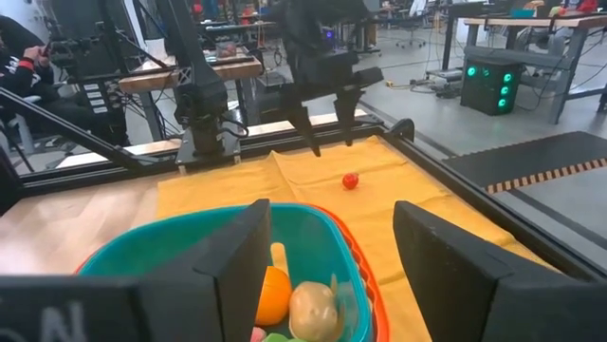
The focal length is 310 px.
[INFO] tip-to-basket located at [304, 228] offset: 9 mm to the left, 101 mm down, 161 mm forward.
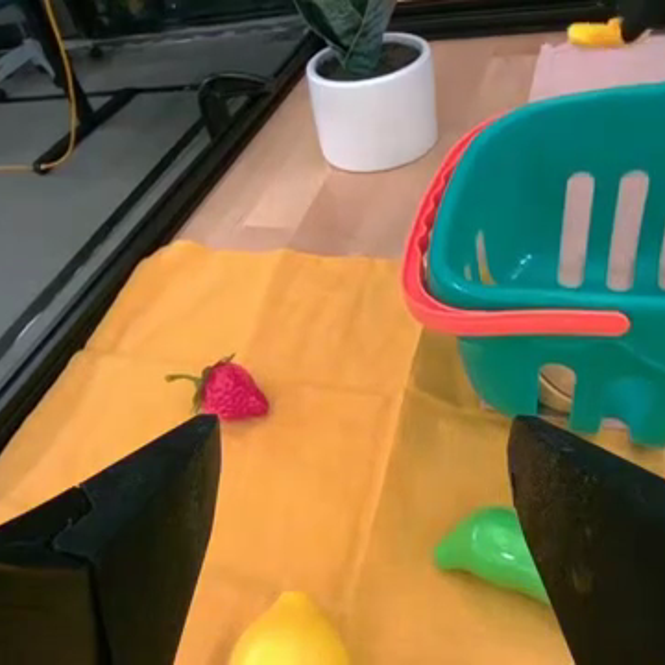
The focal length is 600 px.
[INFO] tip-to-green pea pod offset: 52 mm to the right, 93 mm down, 85 mm forward.
